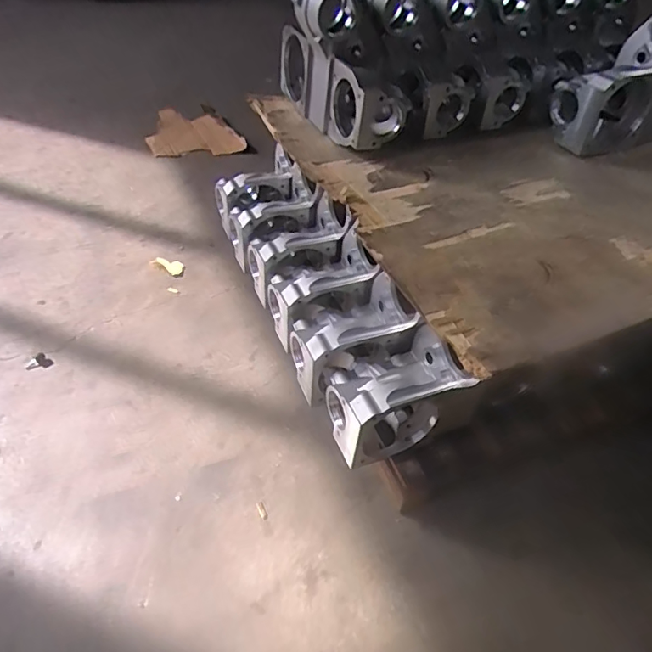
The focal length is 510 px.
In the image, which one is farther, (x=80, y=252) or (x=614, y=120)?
(x=80, y=252)

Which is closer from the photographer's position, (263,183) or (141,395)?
(141,395)

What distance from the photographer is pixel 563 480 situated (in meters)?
1.105

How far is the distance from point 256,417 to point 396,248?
0.549 m

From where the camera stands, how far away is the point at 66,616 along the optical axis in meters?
0.919

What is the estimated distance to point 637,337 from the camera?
3.687 feet

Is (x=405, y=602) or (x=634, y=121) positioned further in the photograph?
(x=634, y=121)

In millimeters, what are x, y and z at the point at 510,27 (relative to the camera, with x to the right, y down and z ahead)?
(465, -751, 1294)

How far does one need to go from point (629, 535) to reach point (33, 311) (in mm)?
1574

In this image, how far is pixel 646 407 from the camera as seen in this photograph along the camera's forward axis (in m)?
1.120

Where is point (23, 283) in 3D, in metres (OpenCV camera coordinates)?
(-0.897, -0.127, 1.524)

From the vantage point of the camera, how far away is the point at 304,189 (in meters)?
1.332

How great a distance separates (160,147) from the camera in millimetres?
2092

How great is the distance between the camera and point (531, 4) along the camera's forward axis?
4.219 feet

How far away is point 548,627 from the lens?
0.872m

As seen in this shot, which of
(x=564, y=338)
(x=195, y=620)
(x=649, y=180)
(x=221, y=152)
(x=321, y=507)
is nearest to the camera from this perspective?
(x=564, y=338)

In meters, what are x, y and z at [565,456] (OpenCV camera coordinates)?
(0.519, 0.282, 1.113)

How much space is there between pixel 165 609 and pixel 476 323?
2.480 feet

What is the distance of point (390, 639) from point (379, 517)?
8.36 inches

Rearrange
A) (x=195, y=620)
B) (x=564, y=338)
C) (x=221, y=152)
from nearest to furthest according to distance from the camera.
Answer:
(x=564, y=338) < (x=195, y=620) < (x=221, y=152)

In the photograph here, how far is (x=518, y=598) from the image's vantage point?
2.983 ft

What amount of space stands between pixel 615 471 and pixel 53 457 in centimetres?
121.7

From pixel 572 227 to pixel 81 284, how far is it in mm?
1313
